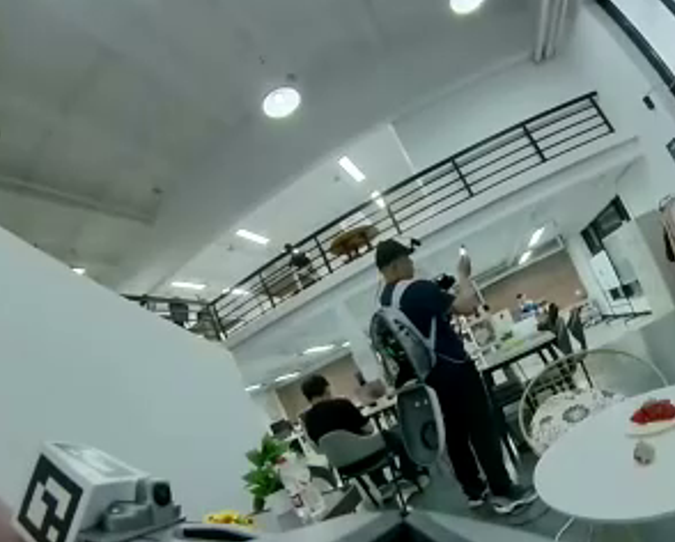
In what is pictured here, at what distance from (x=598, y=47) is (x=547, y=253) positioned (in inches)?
133.23

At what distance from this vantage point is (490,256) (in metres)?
5.445

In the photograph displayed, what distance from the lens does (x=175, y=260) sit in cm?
665.3

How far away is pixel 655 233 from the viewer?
375.6cm

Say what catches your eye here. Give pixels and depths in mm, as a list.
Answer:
- plate [657, 419]: 452 mm

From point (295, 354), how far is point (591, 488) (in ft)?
19.110

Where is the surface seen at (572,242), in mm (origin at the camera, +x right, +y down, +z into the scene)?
(4035, -666, 5261)

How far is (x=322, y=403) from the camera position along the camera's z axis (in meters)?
2.414

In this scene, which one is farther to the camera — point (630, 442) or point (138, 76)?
point (138, 76)

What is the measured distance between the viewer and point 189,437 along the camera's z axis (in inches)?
109.65

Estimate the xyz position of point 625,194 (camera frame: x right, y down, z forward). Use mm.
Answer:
(4703, -1549, 4685)

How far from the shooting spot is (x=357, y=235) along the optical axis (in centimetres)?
575.0

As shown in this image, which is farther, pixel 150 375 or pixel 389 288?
pixel 150 375

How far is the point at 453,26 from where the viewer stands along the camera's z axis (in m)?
4.711

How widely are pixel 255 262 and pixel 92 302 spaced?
13.275 ft

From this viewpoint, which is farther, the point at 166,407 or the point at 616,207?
the point at 616,207

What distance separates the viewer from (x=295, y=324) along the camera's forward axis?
19.109 feet

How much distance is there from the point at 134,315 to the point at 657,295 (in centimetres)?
657.6
